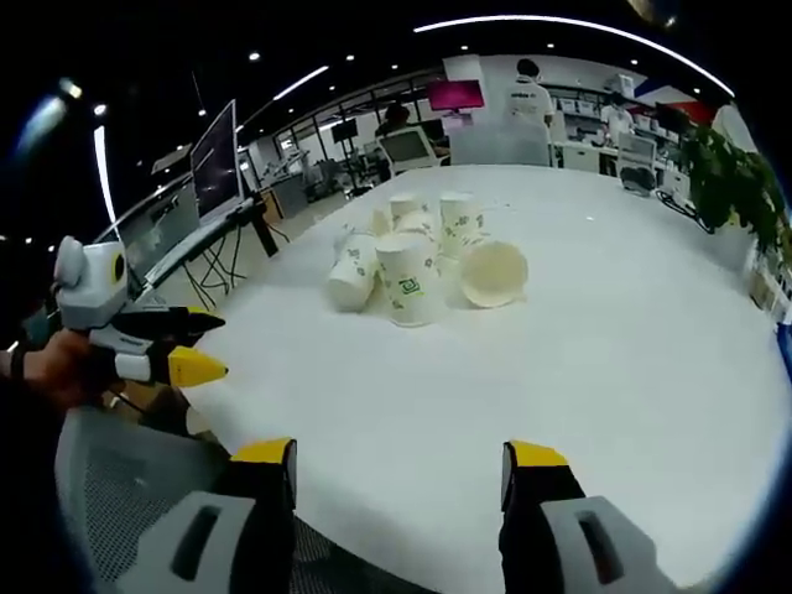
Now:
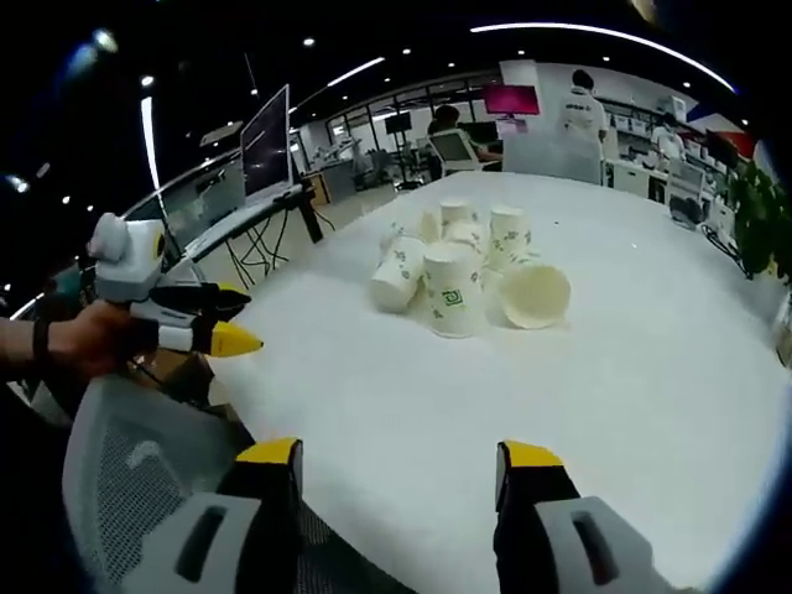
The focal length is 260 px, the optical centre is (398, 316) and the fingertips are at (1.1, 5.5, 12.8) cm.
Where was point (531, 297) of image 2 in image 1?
[489, 277]
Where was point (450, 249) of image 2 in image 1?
[402, 239]
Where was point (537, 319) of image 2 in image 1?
[497, 297]
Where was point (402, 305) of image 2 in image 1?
[361, 302]
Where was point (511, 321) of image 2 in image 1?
[471, 301]
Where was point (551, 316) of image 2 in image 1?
[510, 292]
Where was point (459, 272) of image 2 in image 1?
[413, 260]
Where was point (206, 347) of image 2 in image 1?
[164, 375]
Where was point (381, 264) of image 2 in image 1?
[336, 263]
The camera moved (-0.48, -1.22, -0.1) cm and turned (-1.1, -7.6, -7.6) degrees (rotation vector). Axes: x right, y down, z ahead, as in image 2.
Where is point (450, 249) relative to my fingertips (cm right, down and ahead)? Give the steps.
Match in image 1: (402, 239)
Lens distortion: small
With the camera's turn undone = (402, 239) rotated by (1.1, 7.6, 7.6) degrees = (448, 236)
Disparity in y = 236 − 249 = -13 px
Pixels from centre = 236 − 316 = -80 px
Depth = (focal length × move down − pixels from centre × move ahead) / disparity = (260 × (-1.22) − (-80) × (-0.1)) / (-13) = (-317.2 − 8) / (-13) = -325.2 / (-13) = 25.0 cm
Right of the camera ≈ 5.3 cm
Down from the camera ≈ -6.7 cm
From the fingertips = (right, down, depth) − fingertips = (5.3, -6.7, 25.0) − (1.1, 5.5, 12.8) = (4.2, -12.2, 12.2) cm
Between the fingers? no
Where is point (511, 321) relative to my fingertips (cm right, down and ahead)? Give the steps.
Match in image 1: (471, 301)
Lens distortion: small
With the camera's turn undone = (471, 301) rotated by (1.1, 7.6, 7.6) degrees = (512, 308)
Disparity in y = 308 − 321 = -13 px
Pixels from centre = 308 − 316 = -8 px
Depth = (focal length × move down − pixels from centre × move ahead) / disparity = (260 × (-1.22) − (-8) × (-0.1)) / (-13) = (-317.2 − 0.8) / (-13) = -318 / (-13) = 24.5 cm
Right of the camera ≈ 11.5 cm
Down from the camera ≈ 0.4 cm
From the fingertips = (right, down, depth) − fingertips = (11.5, 0.4, 24.5) − (1.1, 5.5, 12.8) = (10.4, -5.1, 11.7) cm
Between the fingers? no
